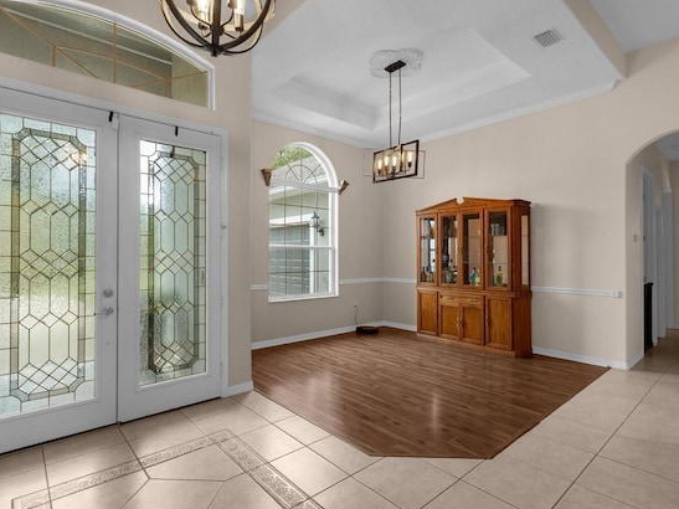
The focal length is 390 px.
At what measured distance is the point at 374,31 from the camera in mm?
3530

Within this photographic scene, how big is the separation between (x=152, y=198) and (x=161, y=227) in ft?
0.84

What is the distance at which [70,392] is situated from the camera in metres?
2.91

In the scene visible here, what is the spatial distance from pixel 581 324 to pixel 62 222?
5.46 m

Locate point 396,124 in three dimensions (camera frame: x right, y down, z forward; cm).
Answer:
(88, -200, 607)

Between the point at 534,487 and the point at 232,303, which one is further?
the point at 232,303

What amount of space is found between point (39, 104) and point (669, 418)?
17.4 ft

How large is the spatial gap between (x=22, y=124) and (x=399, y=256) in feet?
17.8

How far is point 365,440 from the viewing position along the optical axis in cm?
284

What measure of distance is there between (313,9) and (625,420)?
4150mm

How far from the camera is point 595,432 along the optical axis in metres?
2.92

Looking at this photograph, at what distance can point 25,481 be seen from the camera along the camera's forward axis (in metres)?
2.35

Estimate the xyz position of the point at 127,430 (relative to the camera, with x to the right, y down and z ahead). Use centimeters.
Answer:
(-161, 133, 302)

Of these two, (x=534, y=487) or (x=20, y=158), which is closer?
(x=534, y=487)

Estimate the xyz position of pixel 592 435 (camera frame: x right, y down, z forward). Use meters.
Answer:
(1.86, 1.33, 2.88)

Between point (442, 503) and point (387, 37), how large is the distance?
4.02 meters

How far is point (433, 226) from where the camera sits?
611 centimetres

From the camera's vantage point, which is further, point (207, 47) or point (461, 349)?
point (461, 349)

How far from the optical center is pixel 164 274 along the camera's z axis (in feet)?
11.0

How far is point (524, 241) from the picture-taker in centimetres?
521

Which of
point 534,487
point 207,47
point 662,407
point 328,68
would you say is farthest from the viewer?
point 328,68

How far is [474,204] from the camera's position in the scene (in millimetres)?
5459

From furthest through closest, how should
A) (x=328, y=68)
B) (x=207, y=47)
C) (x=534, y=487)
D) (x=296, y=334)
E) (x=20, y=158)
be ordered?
(x=296, y=334), (x=328, y=68), (x=20, y=158), (x=534, y=487), (x=207, y=47)
